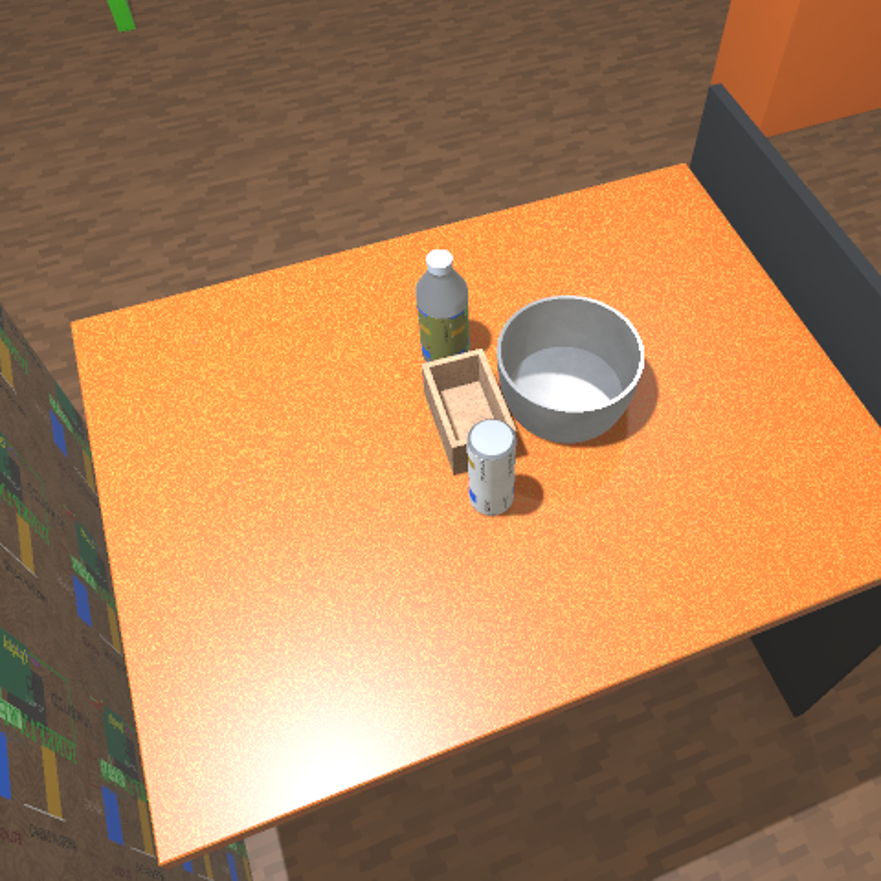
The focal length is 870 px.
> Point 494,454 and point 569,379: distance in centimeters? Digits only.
25
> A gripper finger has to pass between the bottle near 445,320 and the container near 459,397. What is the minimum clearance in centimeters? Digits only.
3
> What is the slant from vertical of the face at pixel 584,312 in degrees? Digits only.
3
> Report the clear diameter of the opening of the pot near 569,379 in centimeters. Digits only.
17
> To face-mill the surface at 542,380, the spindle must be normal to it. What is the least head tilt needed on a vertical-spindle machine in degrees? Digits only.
0
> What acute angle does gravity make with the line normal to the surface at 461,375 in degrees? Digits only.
89
